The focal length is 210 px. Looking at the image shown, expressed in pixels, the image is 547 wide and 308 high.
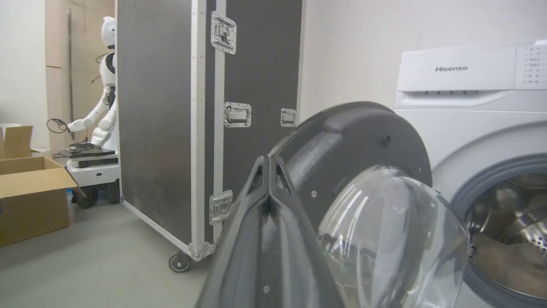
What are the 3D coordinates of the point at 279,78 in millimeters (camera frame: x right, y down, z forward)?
(33, -312, 924)

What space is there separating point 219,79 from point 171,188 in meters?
0.465

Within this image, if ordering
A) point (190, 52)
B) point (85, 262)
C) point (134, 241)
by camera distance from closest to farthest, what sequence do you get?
point (190, 52), point (85, 262), point (134, 241)

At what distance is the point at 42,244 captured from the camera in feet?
3.471

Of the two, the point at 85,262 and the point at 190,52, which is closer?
the point at 190,52

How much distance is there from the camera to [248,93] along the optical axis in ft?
2.788

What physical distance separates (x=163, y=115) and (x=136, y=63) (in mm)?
308

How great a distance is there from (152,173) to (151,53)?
0.497 m

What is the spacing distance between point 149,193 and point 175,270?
363 mm

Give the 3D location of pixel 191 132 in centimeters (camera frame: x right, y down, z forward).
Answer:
(-27.4, -5.5, 70.5)

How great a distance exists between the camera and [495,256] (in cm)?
41.9

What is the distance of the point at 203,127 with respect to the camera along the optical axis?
0.710 m

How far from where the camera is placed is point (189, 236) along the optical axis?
2.564ft

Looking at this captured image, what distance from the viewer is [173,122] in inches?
30.01

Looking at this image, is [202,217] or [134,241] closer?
[202,217]

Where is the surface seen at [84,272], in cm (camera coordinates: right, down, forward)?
(-83.8, 55.1, 88.2)

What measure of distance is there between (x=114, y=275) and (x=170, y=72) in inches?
35.40

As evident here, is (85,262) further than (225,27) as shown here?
Yes

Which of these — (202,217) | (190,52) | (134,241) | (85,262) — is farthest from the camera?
(134,241)

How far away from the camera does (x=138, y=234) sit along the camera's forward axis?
1.202m

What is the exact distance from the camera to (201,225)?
776 millimetres

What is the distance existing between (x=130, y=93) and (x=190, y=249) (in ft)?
2.460

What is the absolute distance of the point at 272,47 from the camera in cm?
88.7
